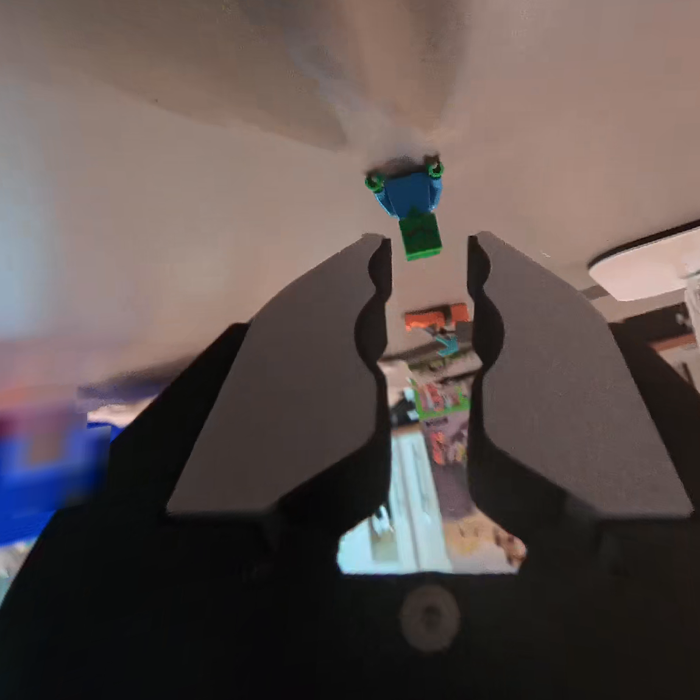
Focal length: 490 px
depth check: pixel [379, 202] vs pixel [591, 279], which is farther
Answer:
pixel [591, 279]
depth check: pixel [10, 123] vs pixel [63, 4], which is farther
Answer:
pixel [10, 123]
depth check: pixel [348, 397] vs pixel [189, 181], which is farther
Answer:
pixel [189, 181]
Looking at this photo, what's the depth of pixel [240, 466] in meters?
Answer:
0.075
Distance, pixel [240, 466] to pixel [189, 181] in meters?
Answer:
0.102
